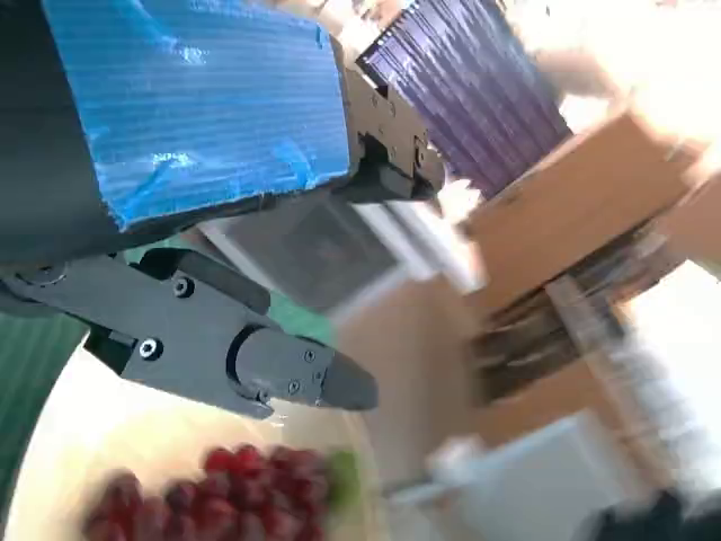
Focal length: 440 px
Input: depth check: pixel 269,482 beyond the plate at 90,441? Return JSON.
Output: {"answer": true}
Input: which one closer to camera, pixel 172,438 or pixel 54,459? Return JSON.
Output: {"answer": "pixel 54,459"}
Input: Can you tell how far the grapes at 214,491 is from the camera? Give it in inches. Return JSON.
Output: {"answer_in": 10.0}
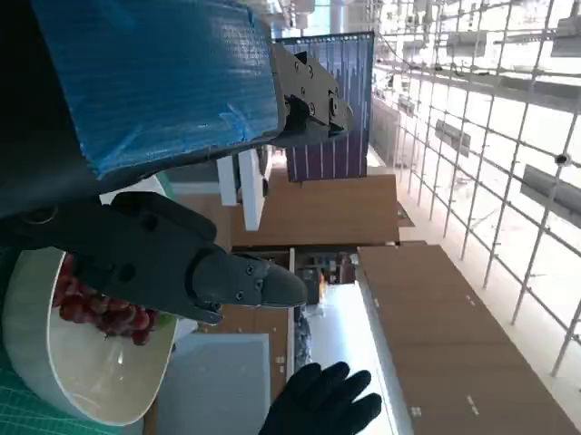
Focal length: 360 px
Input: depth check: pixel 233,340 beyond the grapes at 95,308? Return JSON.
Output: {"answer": true}
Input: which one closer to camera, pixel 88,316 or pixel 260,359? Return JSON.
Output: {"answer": "pixel 88,316"}
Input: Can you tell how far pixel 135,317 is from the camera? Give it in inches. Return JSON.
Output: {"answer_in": 13.5}
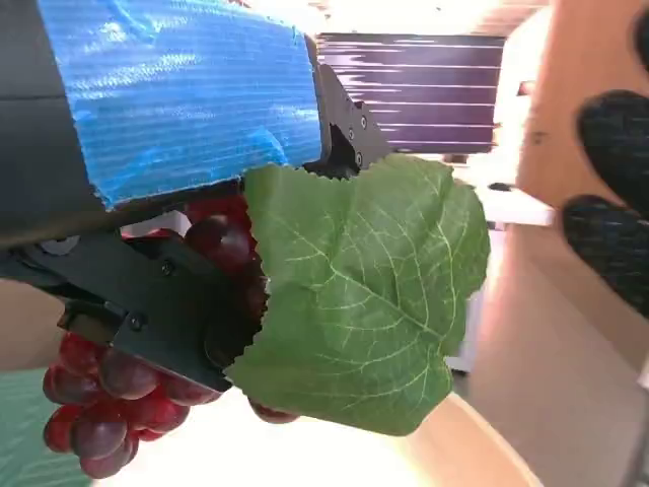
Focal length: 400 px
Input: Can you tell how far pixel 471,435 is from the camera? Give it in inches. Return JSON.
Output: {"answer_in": 10.6}
